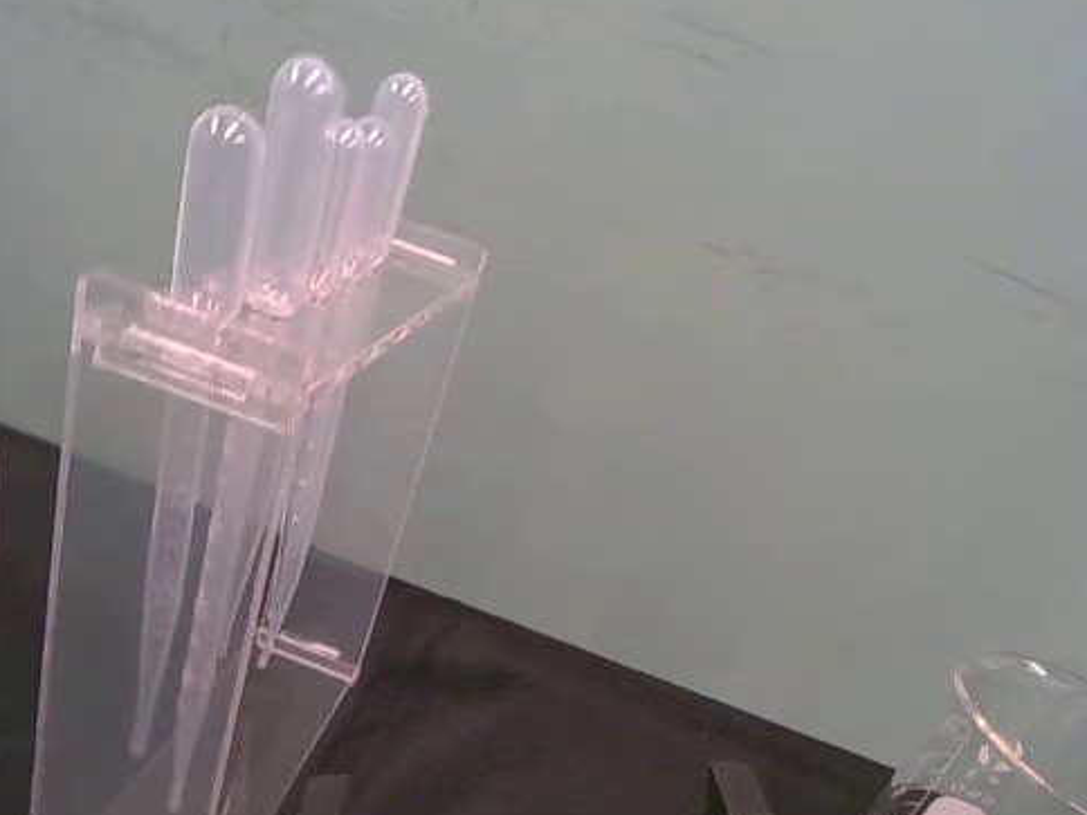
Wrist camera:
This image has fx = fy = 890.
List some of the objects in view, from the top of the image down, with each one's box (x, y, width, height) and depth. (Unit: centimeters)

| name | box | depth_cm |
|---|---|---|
| plastic transfer pipette | [168, 56, 178, 755] | 17.3 |
| plastic transfer pipette | [263, 74, 166, 584] | 22.5 |
| plastic transfer pipette | [130, 106, 135, 651] | 16.1 |
| plastic transfer pipette | [227, 117, 162, 525] | 20.1 |

